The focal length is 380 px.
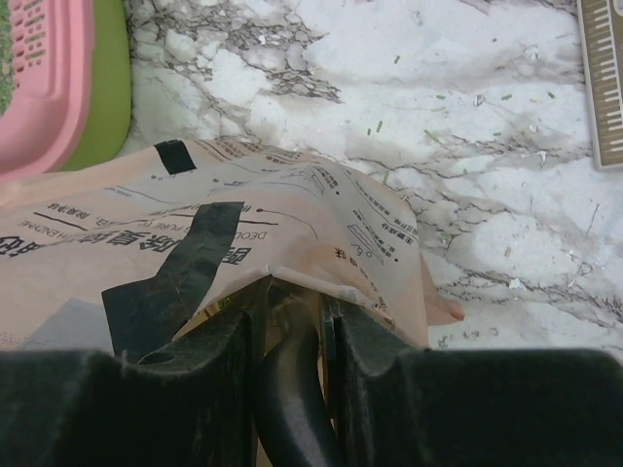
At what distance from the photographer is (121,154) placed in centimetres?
36.8

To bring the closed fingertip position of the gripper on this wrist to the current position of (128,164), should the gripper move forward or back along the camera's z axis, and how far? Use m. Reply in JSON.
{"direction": "forward", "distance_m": 0.065}

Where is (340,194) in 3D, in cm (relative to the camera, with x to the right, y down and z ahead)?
(1.3, -2.0, 18.7)

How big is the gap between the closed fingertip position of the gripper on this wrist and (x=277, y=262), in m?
0.029

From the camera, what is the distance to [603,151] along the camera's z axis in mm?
244

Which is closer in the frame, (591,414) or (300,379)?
(591,414)

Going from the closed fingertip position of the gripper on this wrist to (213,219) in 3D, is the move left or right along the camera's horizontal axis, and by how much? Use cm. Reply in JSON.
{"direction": "left", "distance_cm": 3.1}

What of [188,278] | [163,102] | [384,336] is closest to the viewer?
[384,336]

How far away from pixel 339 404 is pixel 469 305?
0.225m

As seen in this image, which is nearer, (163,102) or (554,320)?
(554,320)

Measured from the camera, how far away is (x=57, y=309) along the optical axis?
0.111m

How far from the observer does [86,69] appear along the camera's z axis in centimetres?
28.3

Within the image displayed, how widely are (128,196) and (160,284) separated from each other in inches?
3.52

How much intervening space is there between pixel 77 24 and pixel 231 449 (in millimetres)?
327

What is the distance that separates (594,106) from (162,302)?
0.284m

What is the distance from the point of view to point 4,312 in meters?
0.109

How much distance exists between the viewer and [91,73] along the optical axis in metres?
0.288

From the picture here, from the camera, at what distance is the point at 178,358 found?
7.1 centimetres

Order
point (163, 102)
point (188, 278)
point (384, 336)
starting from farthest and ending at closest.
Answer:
1. point (163, 102)
2. point (188, 278)
3. point (384, 336)

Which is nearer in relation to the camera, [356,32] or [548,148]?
[548,148]

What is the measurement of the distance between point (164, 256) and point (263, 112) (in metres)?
0.226

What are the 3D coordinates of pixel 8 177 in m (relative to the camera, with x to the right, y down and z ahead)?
(-0.240, -0.045, 0.298)

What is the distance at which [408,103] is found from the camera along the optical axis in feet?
0.949

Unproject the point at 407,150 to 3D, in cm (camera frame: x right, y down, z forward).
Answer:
(7.1, -6.4, 29.0)

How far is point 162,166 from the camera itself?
8.55 inches

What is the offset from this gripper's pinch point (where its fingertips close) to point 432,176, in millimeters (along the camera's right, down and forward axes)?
(95, -62, 135)
